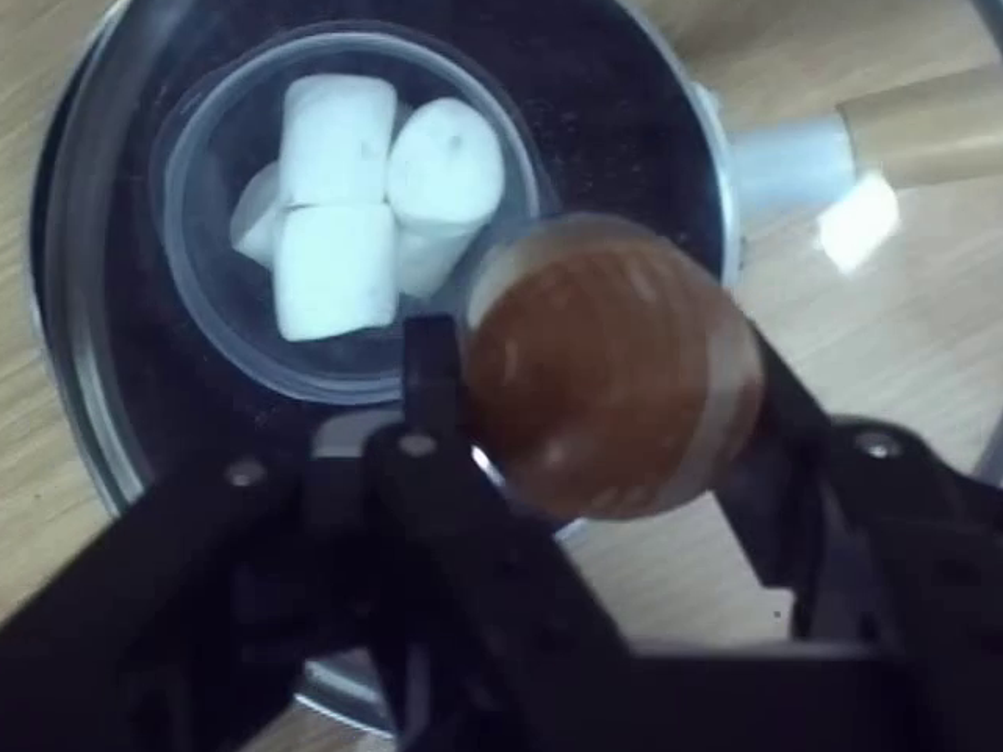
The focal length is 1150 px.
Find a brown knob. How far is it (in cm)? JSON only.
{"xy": [612, 363], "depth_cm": 14.3}
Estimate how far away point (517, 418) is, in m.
0.148
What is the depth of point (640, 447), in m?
0.143
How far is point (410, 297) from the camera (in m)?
0.275
